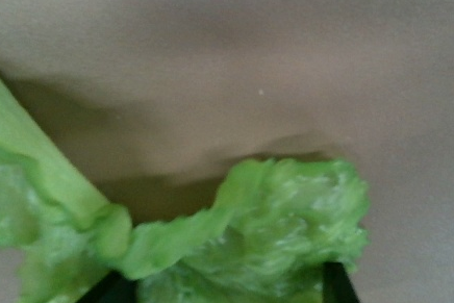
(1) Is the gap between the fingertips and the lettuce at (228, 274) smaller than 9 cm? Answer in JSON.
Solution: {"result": true}
